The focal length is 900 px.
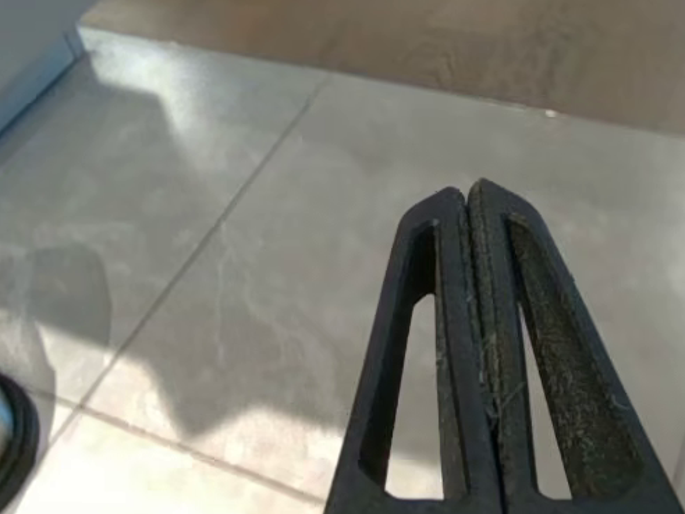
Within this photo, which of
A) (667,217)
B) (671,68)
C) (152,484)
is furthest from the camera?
(671,68)

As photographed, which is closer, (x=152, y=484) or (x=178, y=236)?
(x=152, y=484)

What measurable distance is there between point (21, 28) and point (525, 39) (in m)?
0.668

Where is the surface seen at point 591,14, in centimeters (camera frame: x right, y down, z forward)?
(35.1, -34.0, 123.4)

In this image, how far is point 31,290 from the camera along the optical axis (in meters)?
1.069

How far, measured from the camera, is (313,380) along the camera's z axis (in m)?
0.918

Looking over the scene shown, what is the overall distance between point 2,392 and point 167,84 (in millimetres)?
519

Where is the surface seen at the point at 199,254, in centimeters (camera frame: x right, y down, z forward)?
(-16.5, -0.2, 105.9)

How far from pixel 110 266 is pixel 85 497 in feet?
0.965

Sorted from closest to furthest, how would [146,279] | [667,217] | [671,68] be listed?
[667,217]
[146,279]
[671,68]

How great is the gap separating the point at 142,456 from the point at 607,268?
0.518 m

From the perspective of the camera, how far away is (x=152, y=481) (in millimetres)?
875

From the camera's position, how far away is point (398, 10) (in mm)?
1311

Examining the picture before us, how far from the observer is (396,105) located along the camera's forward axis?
3.839ft

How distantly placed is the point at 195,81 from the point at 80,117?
16.7cm

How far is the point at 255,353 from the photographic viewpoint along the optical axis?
952mm

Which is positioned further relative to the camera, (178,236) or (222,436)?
(178,236)

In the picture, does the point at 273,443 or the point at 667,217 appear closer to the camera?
the point at 273,443

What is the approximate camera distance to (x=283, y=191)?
110.1 centimetres

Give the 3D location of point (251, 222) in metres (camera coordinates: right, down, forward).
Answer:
(-0.107, -0.040, 1.078)

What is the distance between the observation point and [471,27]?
1.260 m

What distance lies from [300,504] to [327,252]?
306mm

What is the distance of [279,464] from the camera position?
0.863 m
